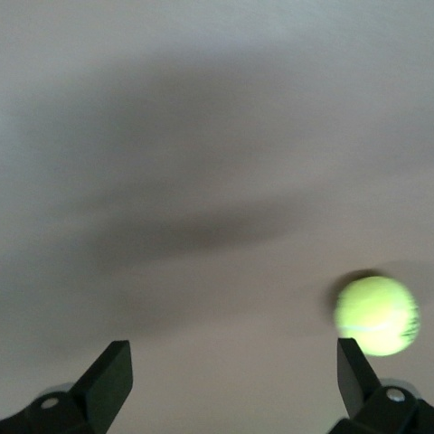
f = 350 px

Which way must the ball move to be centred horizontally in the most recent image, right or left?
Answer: left
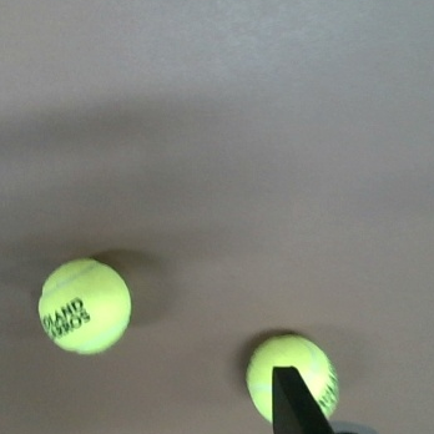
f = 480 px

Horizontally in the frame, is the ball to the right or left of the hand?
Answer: left
